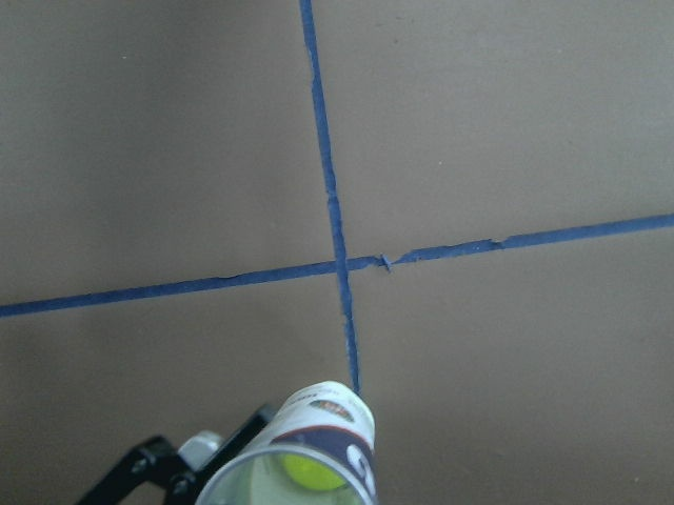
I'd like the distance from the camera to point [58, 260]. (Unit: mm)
423 mm
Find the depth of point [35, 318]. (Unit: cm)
42.0 cm
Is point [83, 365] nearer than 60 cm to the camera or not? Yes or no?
Yes
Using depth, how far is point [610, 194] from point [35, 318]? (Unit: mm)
495 mm
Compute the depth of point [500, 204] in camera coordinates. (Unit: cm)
40.0 cm
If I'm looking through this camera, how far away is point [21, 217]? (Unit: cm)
42.8 cm
